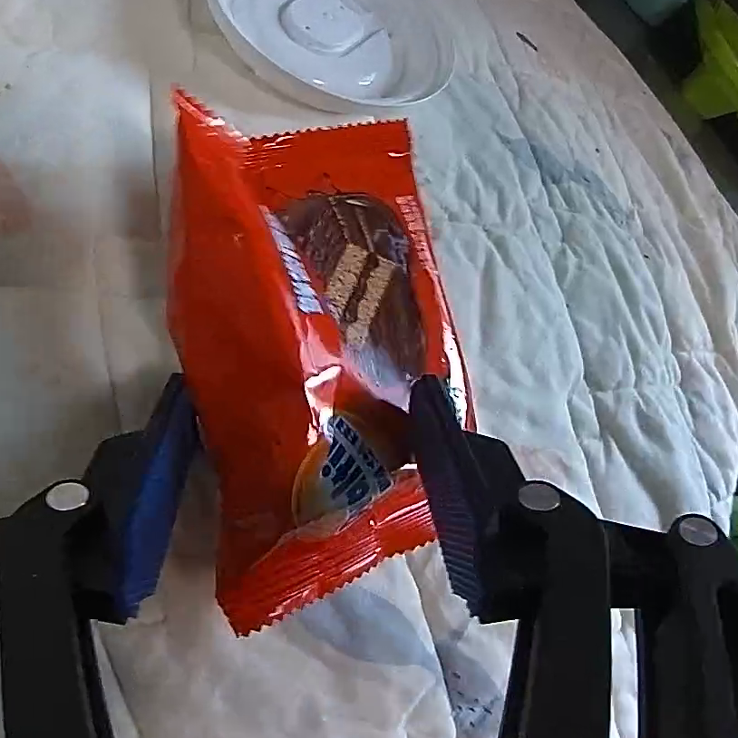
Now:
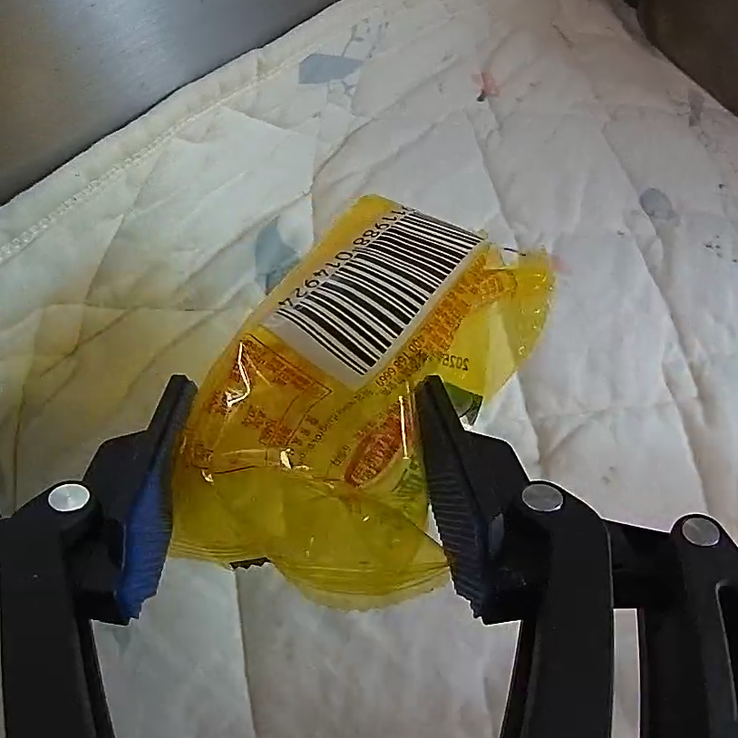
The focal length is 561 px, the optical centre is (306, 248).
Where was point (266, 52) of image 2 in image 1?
out of view
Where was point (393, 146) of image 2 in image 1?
out of view
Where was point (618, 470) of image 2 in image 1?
[22, 96]
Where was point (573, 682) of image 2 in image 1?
on the gripper
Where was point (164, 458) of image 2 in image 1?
on the gripper
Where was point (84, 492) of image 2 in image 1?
on the gripper
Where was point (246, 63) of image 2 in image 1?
out of view
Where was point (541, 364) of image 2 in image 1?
out of view
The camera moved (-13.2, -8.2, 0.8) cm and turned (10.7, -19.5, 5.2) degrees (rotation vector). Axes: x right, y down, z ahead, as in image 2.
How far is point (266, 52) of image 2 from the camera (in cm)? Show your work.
In image 1: out of view, so can't triangulate
Depth: about 17.6 cm
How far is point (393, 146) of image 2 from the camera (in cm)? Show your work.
In image 1: out of view, so can't triangulate
Depth: about 22.9 cm
